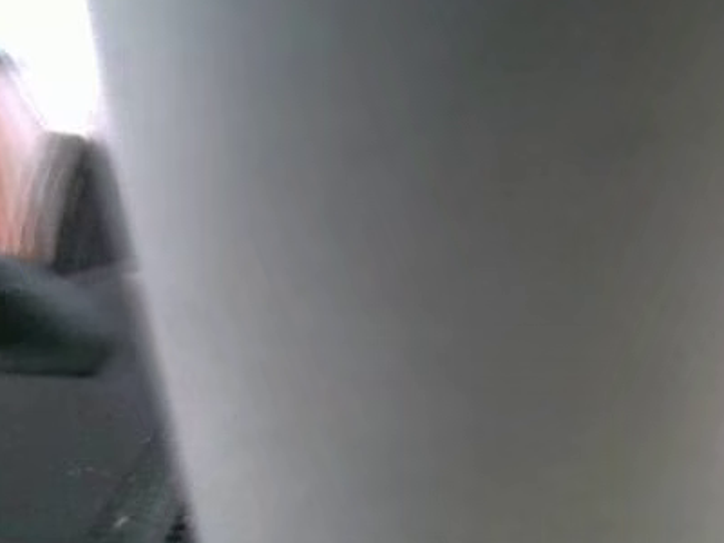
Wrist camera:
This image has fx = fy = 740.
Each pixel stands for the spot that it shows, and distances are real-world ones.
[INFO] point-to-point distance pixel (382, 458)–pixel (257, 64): 3 cm
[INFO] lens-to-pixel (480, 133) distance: 4 cm
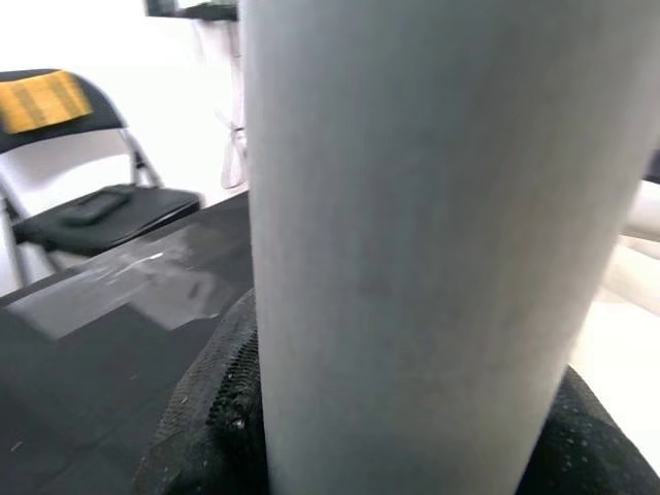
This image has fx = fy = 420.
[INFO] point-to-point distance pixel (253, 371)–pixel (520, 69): 5 cm
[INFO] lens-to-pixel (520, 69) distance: 4 cm
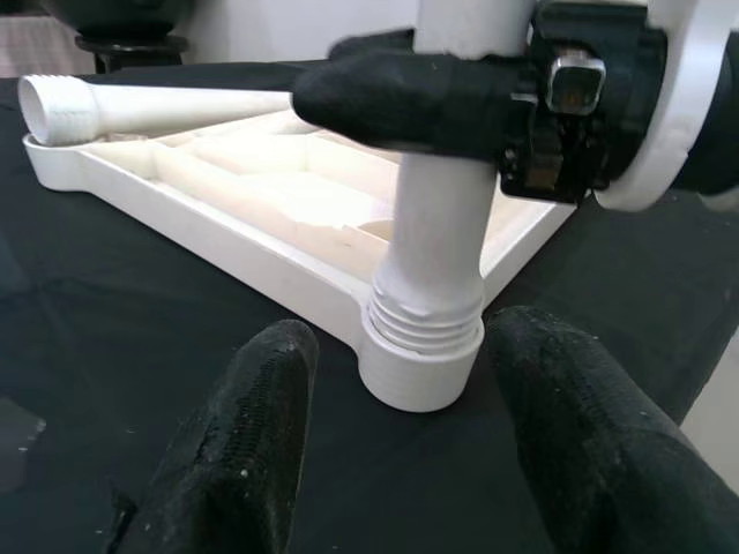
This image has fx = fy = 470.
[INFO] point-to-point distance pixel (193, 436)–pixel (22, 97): 42 cm
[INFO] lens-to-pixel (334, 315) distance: 24 cm
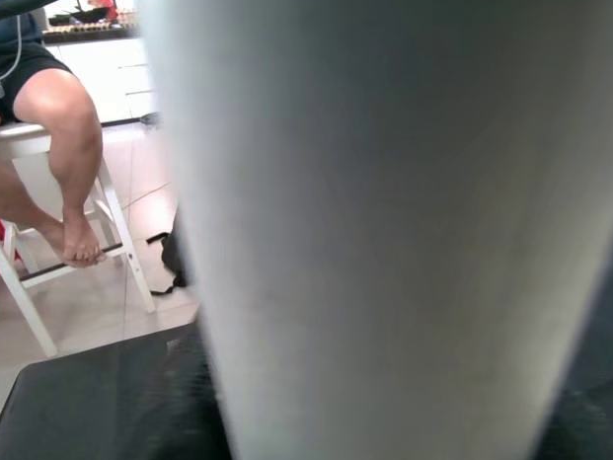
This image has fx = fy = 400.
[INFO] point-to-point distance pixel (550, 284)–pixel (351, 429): 4 cm
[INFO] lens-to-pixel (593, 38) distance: 4 cm
